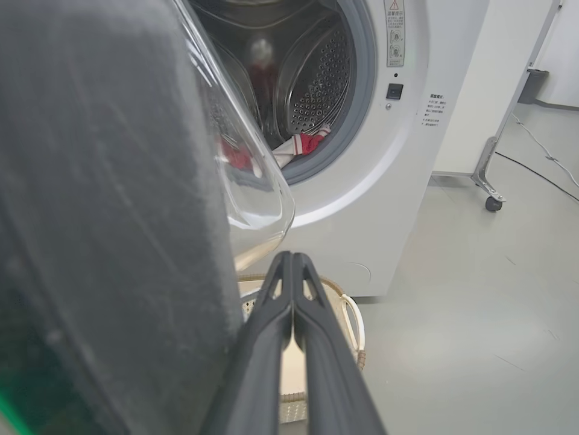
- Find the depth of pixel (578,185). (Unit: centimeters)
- 131.2 cm
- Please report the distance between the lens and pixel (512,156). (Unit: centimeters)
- 154.9 cm
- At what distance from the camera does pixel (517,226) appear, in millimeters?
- 1001 mm
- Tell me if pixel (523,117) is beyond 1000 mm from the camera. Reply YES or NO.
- YES
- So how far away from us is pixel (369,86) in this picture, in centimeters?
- 41.5 cm
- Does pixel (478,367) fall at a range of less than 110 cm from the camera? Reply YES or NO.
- YES
